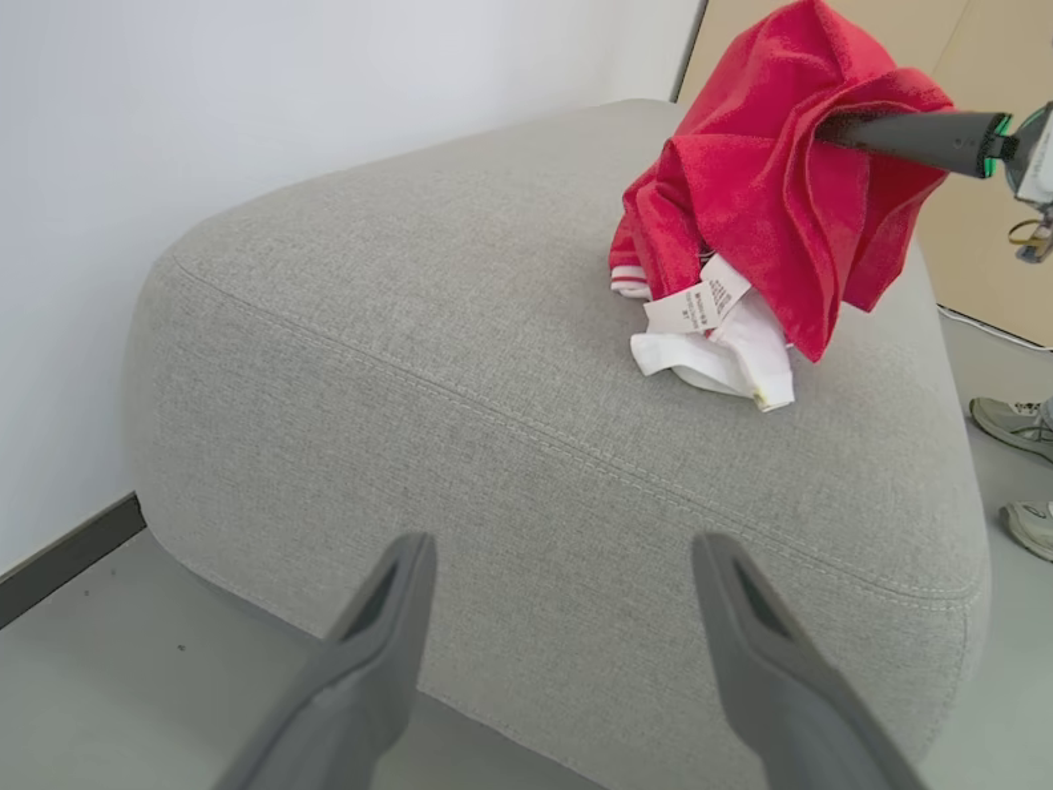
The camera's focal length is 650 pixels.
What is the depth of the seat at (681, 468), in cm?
36.5
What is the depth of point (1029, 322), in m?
1.593
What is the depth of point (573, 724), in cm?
38.7
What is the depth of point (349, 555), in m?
0.377
